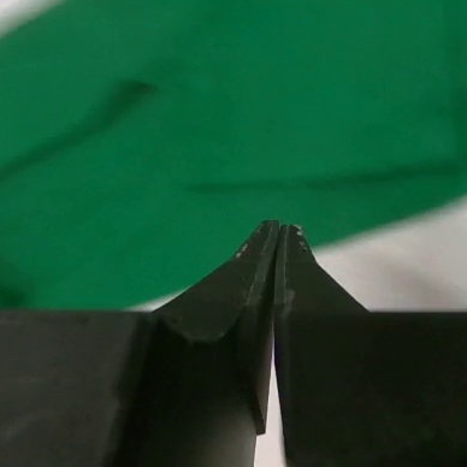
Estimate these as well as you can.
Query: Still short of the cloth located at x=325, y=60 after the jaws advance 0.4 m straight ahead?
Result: Nope
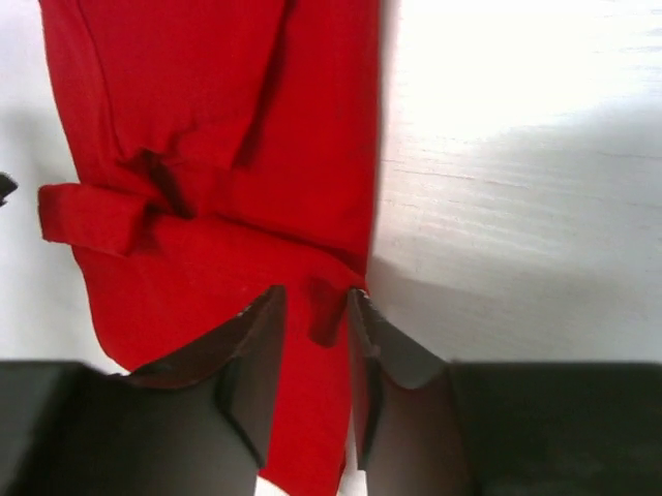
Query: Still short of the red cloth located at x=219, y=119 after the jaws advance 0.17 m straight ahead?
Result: Nope
